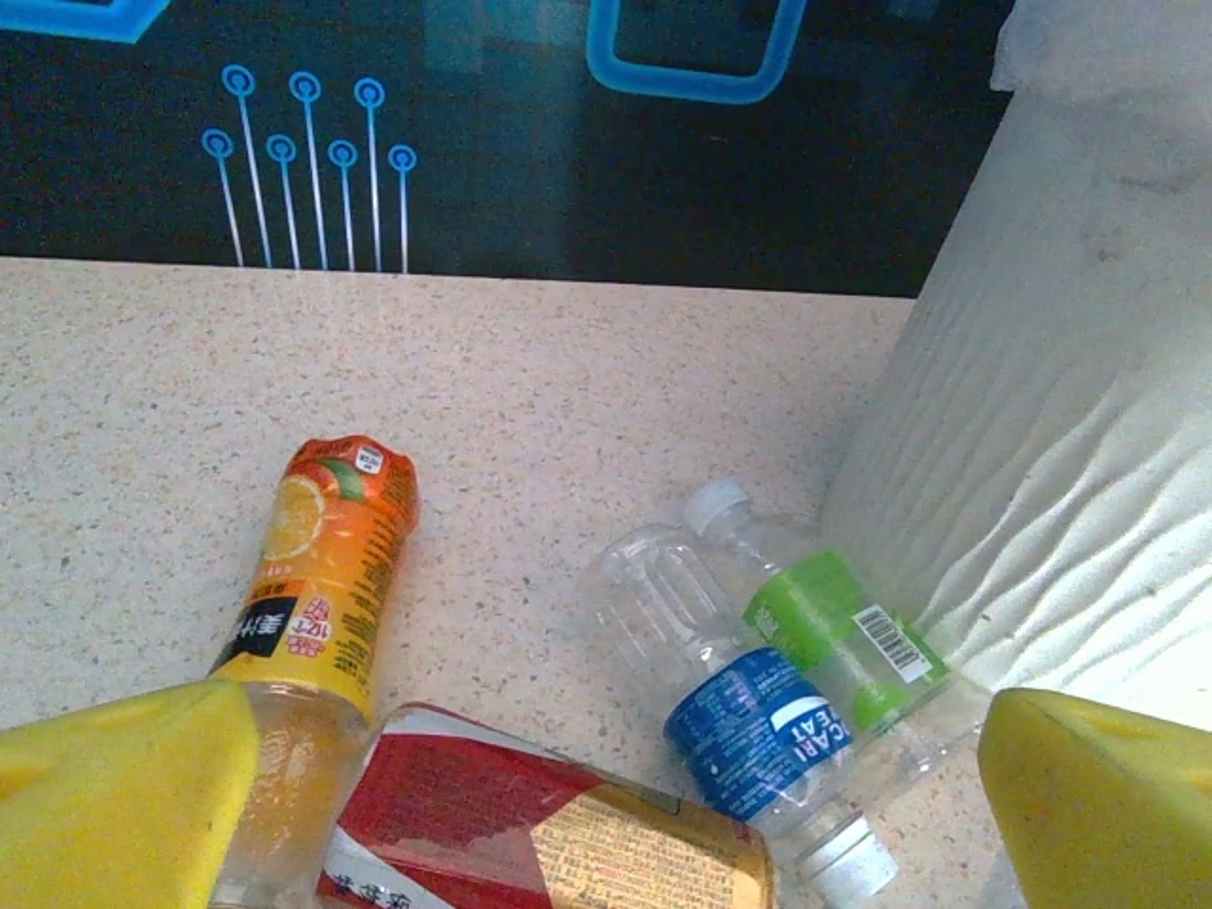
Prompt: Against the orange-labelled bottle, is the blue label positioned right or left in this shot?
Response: right

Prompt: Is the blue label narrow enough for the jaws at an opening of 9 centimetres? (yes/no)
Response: Yes.

